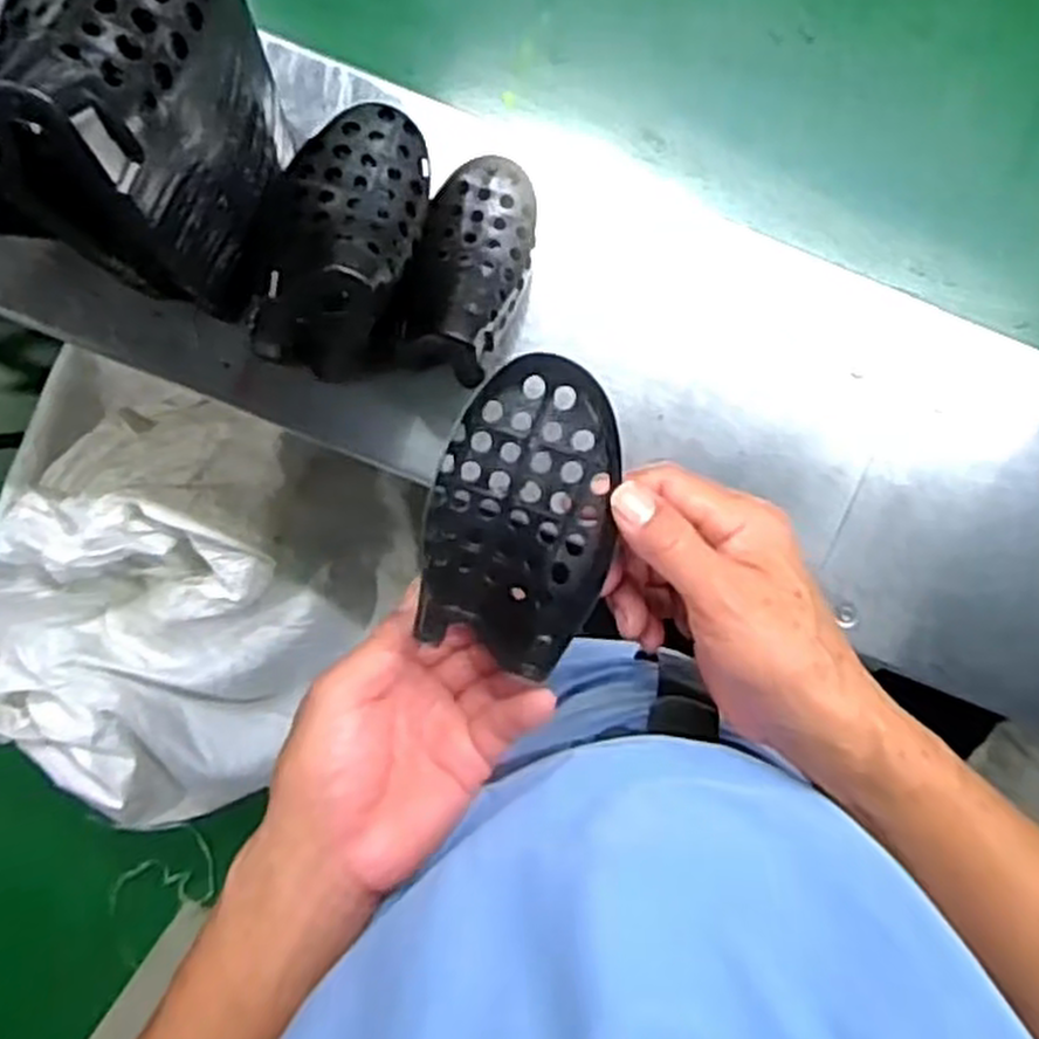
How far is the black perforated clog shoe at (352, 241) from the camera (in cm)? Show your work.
Opposite edges: (385, 103), (281, 362)
Actual span across the view ~ 14.4 cm
Apparent span = sqrt((385 - 281)**2 + (362 - 103)**2) = 279 px
Focal length ~ 930 px
Distance = focal length * actual span / apparent span = 930 * 14.4 / 279 = 48.0 cm
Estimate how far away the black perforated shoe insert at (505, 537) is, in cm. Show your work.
Opposite edges: (578, 366), (480, 643)
Actual span across the view ~ 13.0 cm
Apparent span = sqrt((578 - 480)**2 + (643 - 366)**2) = 294 px
Distance = focal length * actual span / apparent span = 930 * 13.0 / 294 = 41.1 cm
